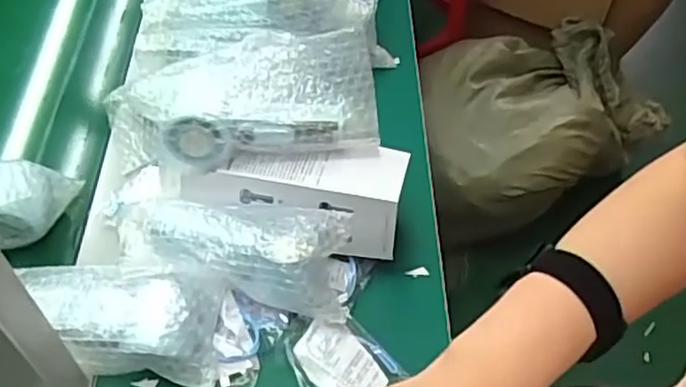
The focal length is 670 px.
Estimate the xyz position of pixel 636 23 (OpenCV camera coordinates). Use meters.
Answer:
(0.682, -0.394, 1.566)

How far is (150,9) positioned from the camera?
2.540ft

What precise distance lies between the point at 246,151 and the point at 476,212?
2.824 ft

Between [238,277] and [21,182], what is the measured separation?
0.21m

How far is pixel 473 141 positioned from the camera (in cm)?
133.8

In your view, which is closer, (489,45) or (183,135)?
(183,135)

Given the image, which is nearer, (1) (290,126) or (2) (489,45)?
(1) (290,126)

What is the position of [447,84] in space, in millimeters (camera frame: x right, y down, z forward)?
(219, -228, 1409)

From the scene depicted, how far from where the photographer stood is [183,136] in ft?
1.86

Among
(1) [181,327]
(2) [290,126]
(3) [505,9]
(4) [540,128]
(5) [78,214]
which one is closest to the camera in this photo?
(1) [181,327]

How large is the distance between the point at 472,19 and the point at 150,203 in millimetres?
1116

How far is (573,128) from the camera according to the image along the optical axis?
1374 mm

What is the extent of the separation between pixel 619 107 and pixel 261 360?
1.23 meters

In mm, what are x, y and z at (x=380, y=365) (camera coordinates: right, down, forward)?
(32, 143, 562)

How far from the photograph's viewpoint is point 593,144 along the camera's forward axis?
1.40 meters

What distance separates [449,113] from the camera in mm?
1369

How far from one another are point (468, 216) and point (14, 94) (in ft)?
2.79

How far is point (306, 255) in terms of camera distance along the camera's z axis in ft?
1.78

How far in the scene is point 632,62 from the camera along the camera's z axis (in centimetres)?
217.2

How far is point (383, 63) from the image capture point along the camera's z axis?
799 mm

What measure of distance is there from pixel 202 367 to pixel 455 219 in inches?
35.90

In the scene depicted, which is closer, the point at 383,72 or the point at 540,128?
the point at 383,72

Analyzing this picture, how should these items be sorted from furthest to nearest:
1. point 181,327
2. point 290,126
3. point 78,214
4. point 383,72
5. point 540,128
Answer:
point 540,128 → point 383,72 → point 78,214 → point 290,126 → point 181,327
